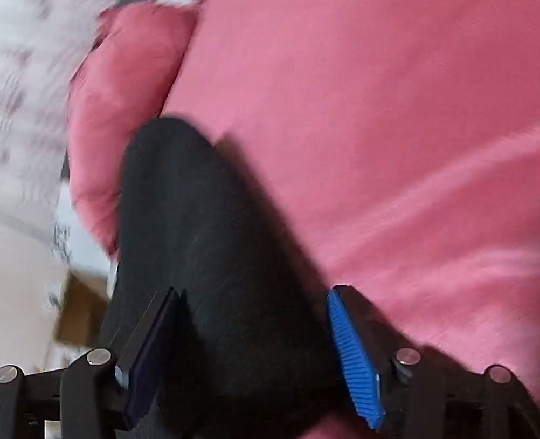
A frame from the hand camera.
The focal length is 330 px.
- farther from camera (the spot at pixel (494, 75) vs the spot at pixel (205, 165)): spot at pixel (205, 165)
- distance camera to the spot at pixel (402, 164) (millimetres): 96
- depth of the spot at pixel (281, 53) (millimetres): 204
